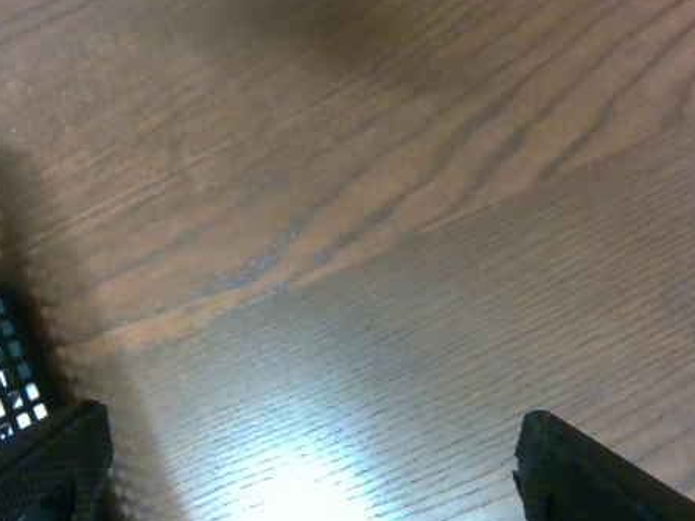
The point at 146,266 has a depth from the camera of 28 cm.
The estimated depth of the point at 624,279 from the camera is 27 cm.
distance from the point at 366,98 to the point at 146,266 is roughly 15 cm
